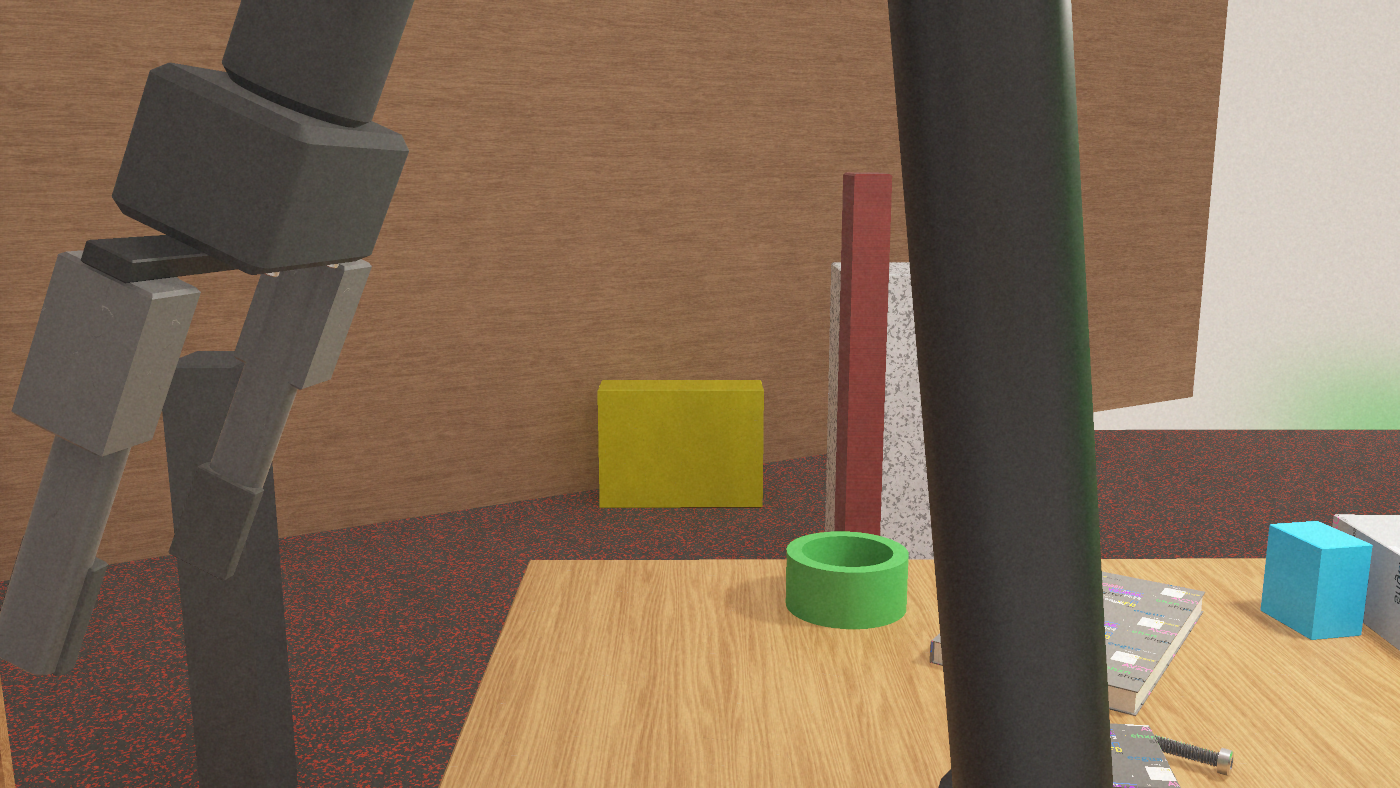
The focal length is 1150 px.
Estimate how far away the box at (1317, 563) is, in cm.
92.2
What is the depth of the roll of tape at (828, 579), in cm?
93.1
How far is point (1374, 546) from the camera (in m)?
0.916
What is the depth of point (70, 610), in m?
0.309
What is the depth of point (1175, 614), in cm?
90.5
